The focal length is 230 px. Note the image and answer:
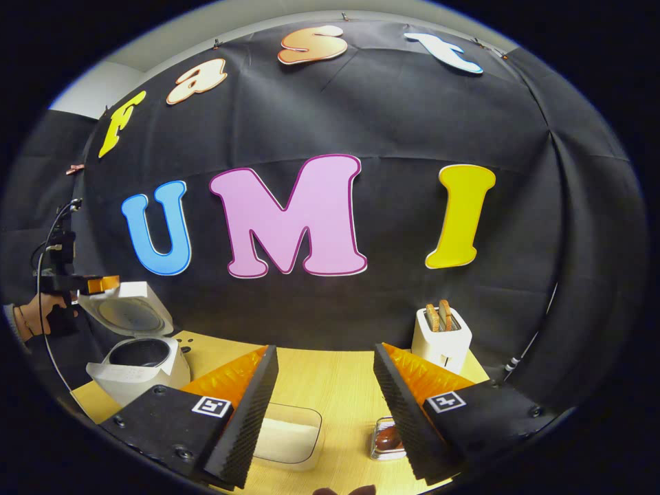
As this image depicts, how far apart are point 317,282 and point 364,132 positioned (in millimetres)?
429

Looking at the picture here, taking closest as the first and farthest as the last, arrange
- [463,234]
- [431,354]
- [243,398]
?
[243,398]
[431,354]
[463,234]

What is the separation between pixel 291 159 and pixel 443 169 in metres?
0.35

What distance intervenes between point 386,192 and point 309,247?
226mm

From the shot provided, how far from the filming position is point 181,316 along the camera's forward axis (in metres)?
0.68

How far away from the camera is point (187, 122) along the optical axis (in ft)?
1.43

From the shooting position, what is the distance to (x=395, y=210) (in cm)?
47.3

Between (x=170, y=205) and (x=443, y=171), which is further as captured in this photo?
(x=170, y=205)

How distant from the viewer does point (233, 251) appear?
1.722ft

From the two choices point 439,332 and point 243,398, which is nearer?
point 243,398

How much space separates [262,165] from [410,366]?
508mm

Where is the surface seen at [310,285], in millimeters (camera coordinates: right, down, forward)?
(-50, 111, 554)

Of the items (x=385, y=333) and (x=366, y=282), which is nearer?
(x=366, y=282)

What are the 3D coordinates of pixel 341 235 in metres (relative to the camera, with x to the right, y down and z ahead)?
(0.026, -0.031, 0.492)

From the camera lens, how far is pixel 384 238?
498 millimetres

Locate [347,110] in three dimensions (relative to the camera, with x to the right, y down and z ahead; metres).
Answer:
(0.047, -0.365, 0.421)

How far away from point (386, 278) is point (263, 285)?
12.72 inches

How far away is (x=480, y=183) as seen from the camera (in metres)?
0.42

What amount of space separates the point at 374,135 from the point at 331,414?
0.73m

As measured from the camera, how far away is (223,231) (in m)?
0.51

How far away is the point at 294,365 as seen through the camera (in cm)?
58.5

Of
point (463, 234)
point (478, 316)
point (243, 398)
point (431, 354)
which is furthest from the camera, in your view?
point (478, 316)

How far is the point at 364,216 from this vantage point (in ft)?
1.58
